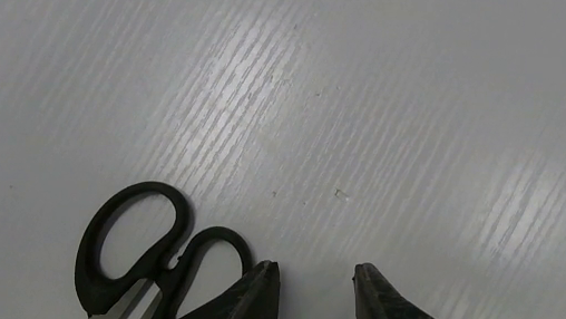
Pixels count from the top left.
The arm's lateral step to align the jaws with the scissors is 71 millimeters to the left.
